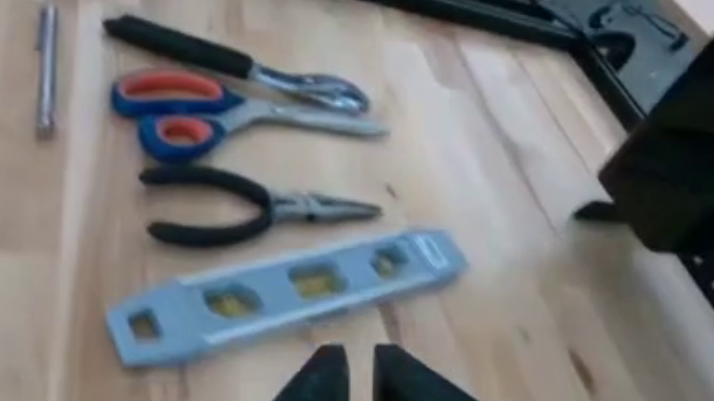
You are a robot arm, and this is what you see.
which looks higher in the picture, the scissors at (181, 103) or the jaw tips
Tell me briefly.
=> In the picture, the scissors at (181, 103) appears higher than the jaw tips.
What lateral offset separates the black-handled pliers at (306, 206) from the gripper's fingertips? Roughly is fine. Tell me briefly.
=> Something like 1cm left.
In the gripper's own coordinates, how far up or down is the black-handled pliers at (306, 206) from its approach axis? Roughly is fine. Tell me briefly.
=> You'd move 4cm down.
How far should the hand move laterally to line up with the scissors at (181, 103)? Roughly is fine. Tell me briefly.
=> 9cm left or so.
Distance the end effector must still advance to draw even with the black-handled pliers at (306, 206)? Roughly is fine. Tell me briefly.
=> About 27cm, forward only.
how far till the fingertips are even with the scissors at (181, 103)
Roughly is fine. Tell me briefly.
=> 31cm ahead.
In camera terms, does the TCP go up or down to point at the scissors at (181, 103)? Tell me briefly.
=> That's a move up.
